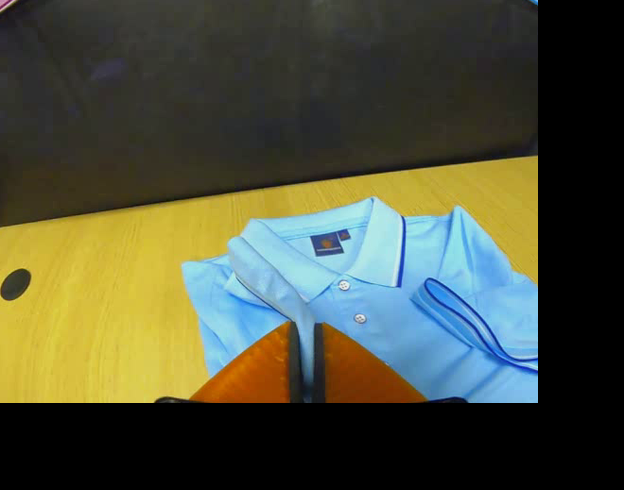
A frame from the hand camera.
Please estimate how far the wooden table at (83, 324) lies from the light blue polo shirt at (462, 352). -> about 12.0 inches
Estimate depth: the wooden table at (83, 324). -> about 8.3 inches
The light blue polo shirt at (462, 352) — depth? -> about 6.1 inches
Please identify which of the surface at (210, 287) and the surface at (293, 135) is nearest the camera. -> the surface at (210, 287)
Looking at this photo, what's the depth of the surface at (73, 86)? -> about 9.8 inches
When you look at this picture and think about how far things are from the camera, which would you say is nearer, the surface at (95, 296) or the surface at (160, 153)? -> the surface at (95, 296)
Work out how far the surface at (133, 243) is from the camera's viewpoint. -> about 12.0 inches
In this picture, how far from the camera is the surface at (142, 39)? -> about 9.4 inches
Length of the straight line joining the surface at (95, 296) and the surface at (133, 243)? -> about 3.2 inches
